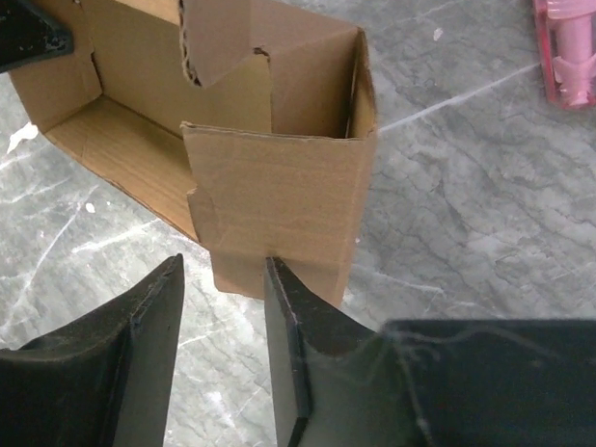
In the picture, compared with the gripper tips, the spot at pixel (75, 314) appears lower.
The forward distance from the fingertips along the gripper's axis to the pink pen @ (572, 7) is 4 in.
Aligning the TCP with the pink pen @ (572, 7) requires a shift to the right.
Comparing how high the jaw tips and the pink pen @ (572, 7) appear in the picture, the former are lower.
